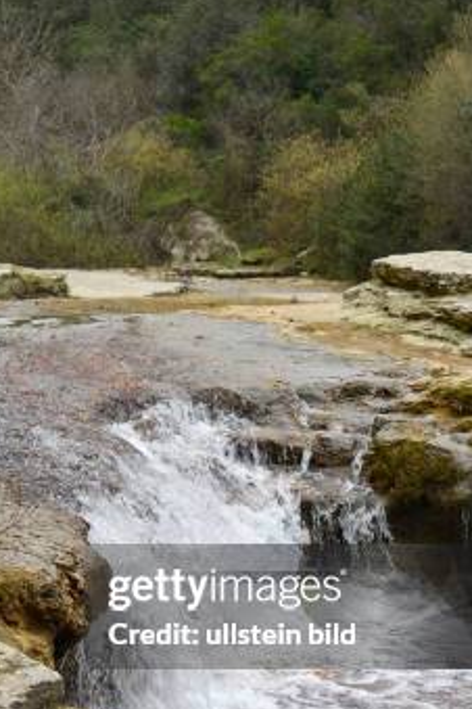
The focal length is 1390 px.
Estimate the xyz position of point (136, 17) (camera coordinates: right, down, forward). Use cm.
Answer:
(-263, -888, 3681)

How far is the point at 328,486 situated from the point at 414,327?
3270 mm

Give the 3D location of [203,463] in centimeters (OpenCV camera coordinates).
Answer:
(-21, 69, 881)

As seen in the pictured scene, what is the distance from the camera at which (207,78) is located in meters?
28.3

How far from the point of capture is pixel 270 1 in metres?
30.9

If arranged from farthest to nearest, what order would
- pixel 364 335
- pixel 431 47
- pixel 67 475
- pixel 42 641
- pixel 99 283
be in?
1. pixel 431 47
2. pixel 99 283
3. pixel 364 335
4. pixel 67 475
5. pixel 42 641

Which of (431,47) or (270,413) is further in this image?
(431,47)

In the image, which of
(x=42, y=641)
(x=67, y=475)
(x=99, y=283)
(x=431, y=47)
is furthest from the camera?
(x=431, y=47)

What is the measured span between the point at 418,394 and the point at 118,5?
29838 mm

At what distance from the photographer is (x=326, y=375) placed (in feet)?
32.6

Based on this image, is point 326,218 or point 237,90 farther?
point 237,90

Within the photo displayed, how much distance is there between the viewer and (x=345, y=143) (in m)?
22.7

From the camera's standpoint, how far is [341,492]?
29.0 ft

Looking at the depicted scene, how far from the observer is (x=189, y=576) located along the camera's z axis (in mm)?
7804

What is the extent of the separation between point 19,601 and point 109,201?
63.3 ft

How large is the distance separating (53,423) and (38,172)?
1725 cm

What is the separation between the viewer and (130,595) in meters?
7.20

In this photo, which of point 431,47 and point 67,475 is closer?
point 67,475

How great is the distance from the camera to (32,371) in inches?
393

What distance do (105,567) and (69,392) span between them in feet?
9.85

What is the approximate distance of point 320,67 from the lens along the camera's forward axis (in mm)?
26337

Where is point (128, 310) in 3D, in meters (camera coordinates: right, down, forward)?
(-1.03, -0.42, 13.22)

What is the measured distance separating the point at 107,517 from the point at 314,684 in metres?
1.68
